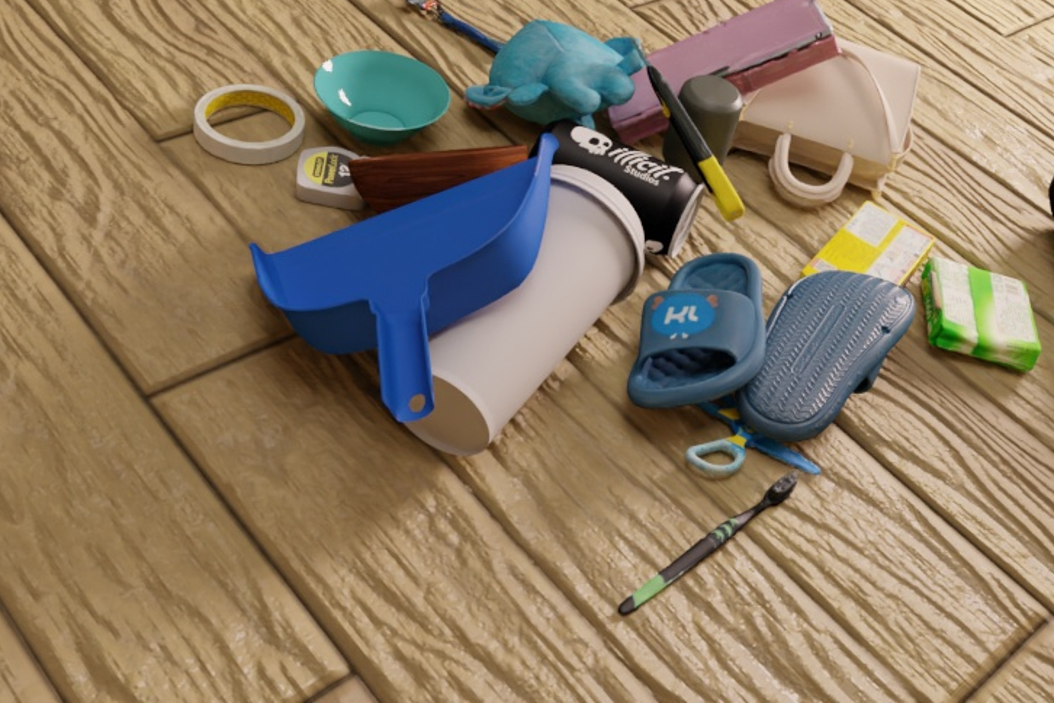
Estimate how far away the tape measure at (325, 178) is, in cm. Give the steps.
Edges: (295, 194), (360, 194)
True span across the view: about 5.6 cm
Apparent span = 360 - 295 = 65 px
Focal length: about 1330 px
Depth = focal length * true span / apparent span = 1330 * 5.6 / 65 = 114.6 cm
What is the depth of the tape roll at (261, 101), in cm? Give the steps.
Edges: (193, 123), (306, 123)
True span across the view: about 9.9 cm
Apparent span = 306 - 193 = 113 px
Depth = focal length * true span / apparent span = 1330 * 9.9 / 113 = 116.5 cm
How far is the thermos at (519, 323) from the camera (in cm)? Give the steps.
Edges: (614, 187), (433, 448)
True span across the view: about 23.7 cm
Apparent span = sqrt((614 - 433)^2 + (448 - 187)^2) = 318 px
Depth = focal length * true span / apparent span = 1330 * 23.7 / 318 = 99.1 cm
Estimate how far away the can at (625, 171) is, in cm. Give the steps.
Edges: (546, 128), (699, 201)
True span across the view: about 14.8 cm
Apparent span = sqrt((699 - 546)^2 + (201 - 128)^2) = 170 px
Depth = focal length * true span / apparent span = 1330 * 14.8 / 170 = 115.8 cm
